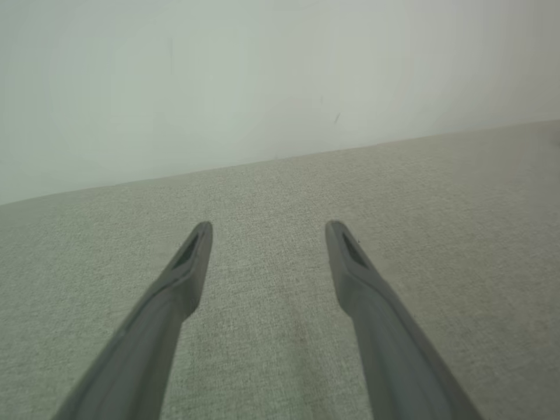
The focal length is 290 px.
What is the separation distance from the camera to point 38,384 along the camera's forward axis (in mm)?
140

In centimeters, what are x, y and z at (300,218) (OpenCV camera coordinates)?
(1.8, 0.7, 24.8)

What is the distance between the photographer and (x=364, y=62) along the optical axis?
0.502 m

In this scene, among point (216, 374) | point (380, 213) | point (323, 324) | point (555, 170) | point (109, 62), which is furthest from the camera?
point (109, 62)

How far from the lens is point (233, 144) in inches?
20.48

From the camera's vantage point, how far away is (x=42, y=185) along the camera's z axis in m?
0.473

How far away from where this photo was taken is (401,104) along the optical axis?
557 mm

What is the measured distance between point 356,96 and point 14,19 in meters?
0.532

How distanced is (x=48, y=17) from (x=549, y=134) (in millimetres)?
709

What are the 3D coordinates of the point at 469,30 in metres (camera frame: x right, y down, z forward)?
(0.335, -0.319, 0.516)

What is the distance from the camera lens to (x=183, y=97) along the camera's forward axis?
18.14 inches

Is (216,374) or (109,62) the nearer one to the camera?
(216,374)

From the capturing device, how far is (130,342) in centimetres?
5.8

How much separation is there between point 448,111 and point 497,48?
5.16 inches

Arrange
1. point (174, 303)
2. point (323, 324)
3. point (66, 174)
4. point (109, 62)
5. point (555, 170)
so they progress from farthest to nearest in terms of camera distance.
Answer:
point (66, 174), point (109, 62), point (555, 170), point (323, 324), point (174, 303)

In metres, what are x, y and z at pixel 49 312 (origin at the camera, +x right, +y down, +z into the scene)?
(-0.157, 0.070, 0.178)

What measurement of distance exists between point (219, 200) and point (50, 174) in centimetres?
38.9

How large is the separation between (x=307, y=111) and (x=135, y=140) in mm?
306

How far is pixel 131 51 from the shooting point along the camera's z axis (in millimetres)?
412

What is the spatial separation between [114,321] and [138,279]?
0.116ft

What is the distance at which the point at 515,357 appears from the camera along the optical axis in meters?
0.148

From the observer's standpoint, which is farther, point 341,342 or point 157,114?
point 157,114

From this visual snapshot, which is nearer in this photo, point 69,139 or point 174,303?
point 174,303
